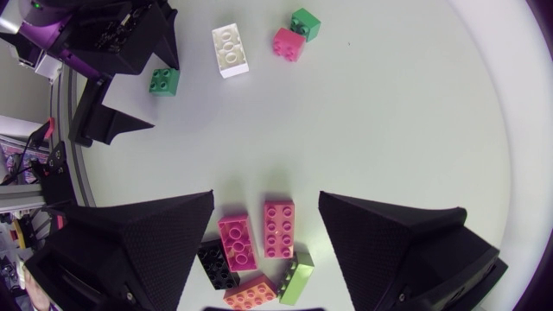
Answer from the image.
the large bricks at pixel (278, 228) breadth:
30 mm
